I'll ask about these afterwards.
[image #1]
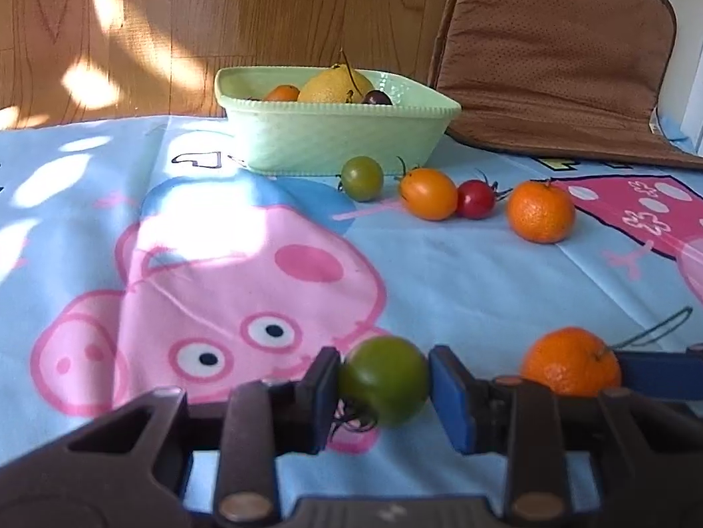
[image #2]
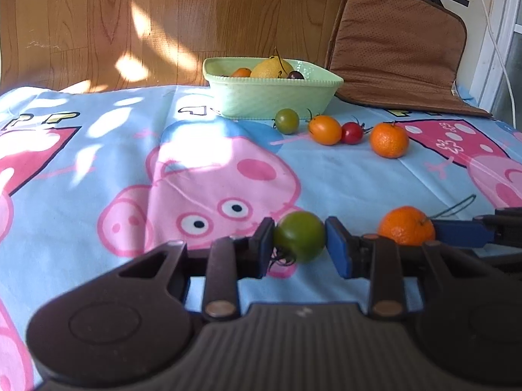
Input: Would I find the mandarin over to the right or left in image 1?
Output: right
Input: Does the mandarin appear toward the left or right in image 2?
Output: right
